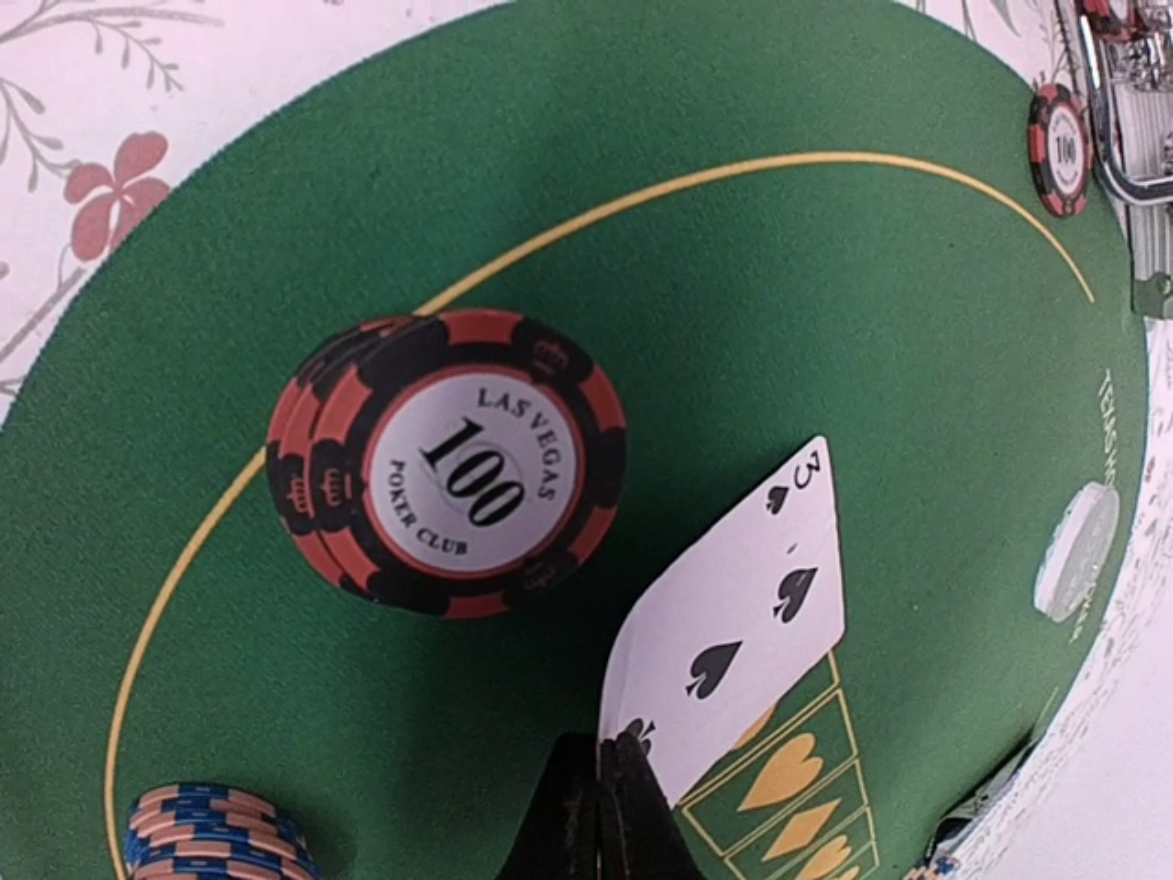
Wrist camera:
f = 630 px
(1) If this shot were displayed mirrored, like a selfie preview, is the card at (743,615) on the right or left of the chip at (470,444)?
Solution: Left.
(2) Suppose the robot picks up the card at (743,615), then the chip at (470,444). Which way does its hand move between the picks, right or left?
Solution: Left.
(3) Which statement about distance from the camera is true: the chip at (470,444) is nearer or the card at (743,615) is nearer?
Solution: The chip is nearer.
(4) If you set aside whichever of the card at (743,615) and the chip at (470,444) is farther from the camera, is the chip at (470,444) what remains?
Solution: Yes.
